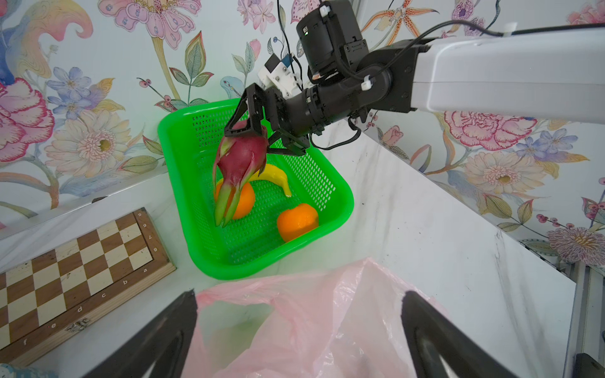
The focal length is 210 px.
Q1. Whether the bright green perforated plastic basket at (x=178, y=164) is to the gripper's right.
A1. no

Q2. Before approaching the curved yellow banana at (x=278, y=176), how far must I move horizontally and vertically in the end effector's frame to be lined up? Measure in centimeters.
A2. 4.0 centimeters left, 10.5 centimeters down

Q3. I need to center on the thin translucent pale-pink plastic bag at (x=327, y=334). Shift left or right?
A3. right

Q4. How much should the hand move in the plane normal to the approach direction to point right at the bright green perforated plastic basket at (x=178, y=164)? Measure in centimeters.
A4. 21.5 centimeters left, 5.5 centimeters down

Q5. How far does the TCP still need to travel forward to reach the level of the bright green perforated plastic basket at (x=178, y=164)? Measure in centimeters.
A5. 30.0 centimeters

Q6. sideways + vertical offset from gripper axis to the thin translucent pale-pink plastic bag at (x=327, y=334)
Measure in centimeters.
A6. 2.2 centimeters right, 7.8 centimeters down

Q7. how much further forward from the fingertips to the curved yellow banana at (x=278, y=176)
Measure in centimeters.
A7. 35.5 centimeters

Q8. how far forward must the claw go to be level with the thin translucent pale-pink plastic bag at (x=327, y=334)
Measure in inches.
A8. 1.3 inches

